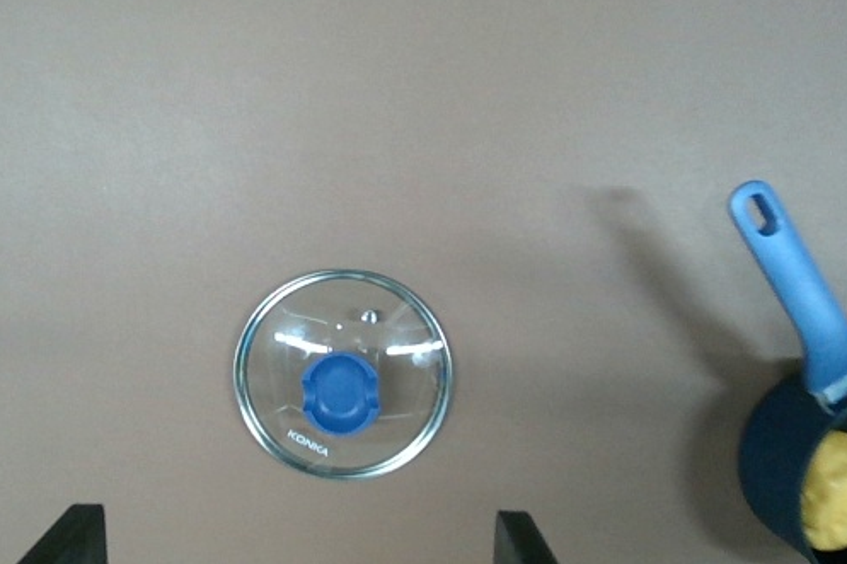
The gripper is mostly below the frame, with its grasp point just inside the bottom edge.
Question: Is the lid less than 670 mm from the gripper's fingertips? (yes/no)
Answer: Yes

